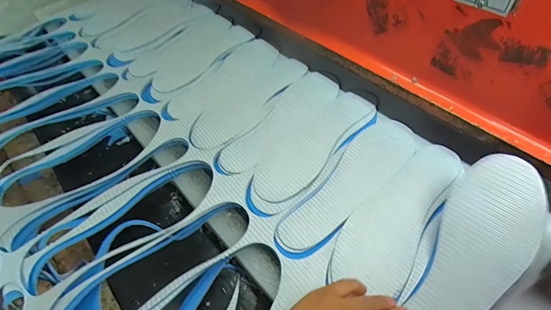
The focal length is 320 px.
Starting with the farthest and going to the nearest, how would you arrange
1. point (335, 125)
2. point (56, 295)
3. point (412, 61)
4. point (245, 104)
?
1. point (245, 104)
2. point (335, 125)
3. point (412, 61)
4. point (56, 295)

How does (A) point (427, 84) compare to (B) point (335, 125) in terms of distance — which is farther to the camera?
(B) point (335, 125)

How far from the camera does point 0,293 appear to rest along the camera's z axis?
389 mm

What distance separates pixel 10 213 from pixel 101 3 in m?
0.523

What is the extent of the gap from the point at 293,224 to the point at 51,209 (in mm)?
349

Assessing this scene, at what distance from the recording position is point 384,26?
18.07 inches

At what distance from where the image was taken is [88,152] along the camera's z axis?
0.562m

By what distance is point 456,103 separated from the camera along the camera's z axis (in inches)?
17.04

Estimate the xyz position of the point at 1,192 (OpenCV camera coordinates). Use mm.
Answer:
(-398, 55, 469)

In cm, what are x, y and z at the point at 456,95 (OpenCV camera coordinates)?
(24.5, -8.1, 43.6)

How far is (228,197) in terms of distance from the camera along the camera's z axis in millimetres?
454

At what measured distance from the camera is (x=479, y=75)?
1.300 ft

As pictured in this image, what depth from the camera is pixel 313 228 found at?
42.6 centimetres

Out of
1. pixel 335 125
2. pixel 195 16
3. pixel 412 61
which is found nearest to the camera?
pixel 412 61

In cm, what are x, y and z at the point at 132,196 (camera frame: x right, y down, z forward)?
(-20.3, 5.9, 45.7)

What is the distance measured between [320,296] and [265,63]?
0.459m

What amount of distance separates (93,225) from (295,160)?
0.944 ft

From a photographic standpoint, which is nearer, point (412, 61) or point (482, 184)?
point (482, 184)

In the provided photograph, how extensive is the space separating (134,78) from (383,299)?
1.944 ft

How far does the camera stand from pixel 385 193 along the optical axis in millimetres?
447

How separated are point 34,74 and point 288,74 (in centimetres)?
50.2

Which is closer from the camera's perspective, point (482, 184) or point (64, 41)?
point (482, 184)

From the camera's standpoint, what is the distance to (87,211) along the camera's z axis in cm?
42.4
